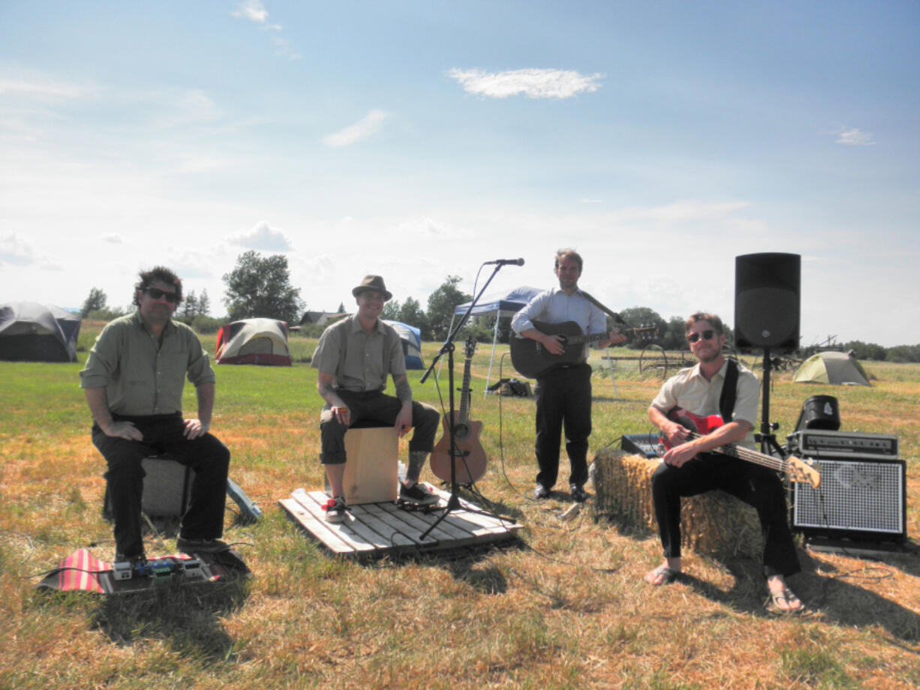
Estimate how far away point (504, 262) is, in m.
4.191
